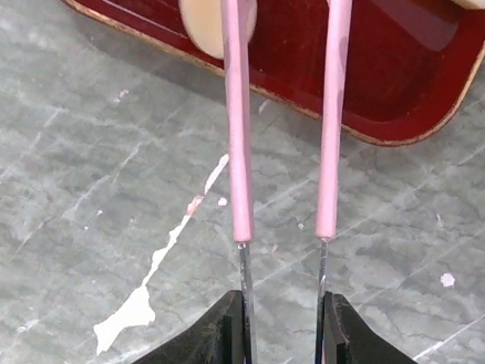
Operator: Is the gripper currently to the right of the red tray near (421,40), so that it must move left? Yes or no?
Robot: no
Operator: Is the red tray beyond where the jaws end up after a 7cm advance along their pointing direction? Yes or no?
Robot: yes
